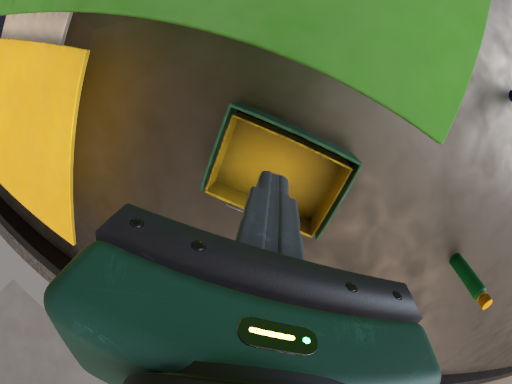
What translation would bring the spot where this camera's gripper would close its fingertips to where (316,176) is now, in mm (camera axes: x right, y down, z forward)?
(52, -12, 58)

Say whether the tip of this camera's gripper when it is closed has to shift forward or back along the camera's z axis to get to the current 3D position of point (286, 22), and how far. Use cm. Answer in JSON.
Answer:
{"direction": "back", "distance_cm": 6.1}

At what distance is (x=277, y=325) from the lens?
4.9cm

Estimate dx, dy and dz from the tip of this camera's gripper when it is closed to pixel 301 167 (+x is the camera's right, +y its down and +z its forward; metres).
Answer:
(0.035, -0.021, 0.057)

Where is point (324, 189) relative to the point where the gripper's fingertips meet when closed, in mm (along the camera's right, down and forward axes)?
(62, 1, 63)

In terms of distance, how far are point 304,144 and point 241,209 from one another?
0.305 ft

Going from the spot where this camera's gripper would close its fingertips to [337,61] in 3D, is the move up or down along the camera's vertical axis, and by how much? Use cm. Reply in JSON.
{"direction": "up", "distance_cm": 7.9}

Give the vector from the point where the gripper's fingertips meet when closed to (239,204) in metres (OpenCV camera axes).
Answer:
(-0.028, 0.016, 0.053)

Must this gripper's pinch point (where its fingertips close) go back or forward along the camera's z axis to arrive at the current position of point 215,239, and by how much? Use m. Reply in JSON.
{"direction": "back", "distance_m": 0.112}

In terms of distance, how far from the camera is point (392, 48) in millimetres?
119

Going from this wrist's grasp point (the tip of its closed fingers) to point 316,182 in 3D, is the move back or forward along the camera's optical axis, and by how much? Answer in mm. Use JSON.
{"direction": "forward", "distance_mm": 61}

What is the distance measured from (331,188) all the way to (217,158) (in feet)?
0.391

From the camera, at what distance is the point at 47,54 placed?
0.577 ft

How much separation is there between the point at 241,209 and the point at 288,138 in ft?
0.293

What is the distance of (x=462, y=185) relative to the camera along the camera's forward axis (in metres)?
0.223

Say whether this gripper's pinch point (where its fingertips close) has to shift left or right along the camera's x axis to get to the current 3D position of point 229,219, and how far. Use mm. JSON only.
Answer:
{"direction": "left", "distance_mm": 43}

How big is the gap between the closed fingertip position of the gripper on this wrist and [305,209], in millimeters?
89

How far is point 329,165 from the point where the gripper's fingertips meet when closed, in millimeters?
86

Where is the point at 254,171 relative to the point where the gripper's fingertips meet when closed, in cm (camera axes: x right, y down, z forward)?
(-1.3, -1.8, 6.6)

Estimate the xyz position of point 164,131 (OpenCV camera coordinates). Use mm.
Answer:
(-104, -69, 254)
